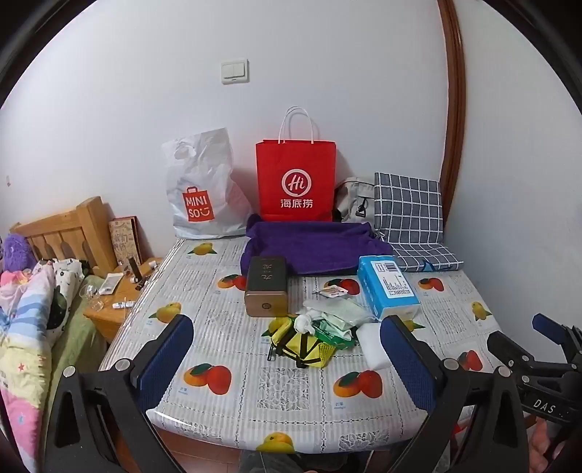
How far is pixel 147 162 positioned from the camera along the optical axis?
0.68 meters

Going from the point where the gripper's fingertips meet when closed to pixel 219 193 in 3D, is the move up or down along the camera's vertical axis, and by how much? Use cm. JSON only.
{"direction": "up", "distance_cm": 19.1}

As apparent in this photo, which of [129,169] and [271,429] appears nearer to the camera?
[271,429]

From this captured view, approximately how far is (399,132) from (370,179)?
24.5 cm

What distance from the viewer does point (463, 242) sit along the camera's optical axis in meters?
0.66

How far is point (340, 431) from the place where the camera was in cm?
24.0

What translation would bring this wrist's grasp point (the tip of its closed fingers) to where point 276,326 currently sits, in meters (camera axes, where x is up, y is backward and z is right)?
(-0.105, -0.279, -0.021)

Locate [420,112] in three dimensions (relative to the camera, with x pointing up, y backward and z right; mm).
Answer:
(516, -592, 486)

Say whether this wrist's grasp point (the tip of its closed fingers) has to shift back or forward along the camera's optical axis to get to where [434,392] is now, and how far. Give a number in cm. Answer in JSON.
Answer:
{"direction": "back", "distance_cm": 7.7}

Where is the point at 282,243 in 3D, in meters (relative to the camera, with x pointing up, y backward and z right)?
(0.026, -0.641, -0.016)

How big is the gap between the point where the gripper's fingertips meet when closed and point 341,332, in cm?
26.0

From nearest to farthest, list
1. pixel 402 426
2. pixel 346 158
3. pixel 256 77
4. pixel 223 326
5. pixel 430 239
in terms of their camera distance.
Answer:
pixel 402 426
pixel 223 326
pixel 256 77
pixel 430 239
pixel 346 158

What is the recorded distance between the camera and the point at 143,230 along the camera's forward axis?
2.712ft

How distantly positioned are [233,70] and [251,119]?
7.53 inches

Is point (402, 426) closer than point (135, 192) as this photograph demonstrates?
Yes

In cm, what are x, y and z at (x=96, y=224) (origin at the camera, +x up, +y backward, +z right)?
(12.0, -68.7, -81.6)

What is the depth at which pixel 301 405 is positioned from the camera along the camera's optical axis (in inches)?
11.03

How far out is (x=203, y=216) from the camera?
1.940 ft

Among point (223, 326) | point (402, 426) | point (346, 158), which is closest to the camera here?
point (402, 426)

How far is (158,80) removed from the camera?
50.9 cm

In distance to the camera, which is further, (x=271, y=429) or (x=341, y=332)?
(x=341, y=332)

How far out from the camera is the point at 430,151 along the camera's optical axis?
0.67 m

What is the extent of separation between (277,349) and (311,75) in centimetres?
75.9

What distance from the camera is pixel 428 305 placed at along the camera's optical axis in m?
0.44

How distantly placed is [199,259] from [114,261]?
0.60m

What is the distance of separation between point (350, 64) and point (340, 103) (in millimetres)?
155

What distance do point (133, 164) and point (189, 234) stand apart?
0.41 metres
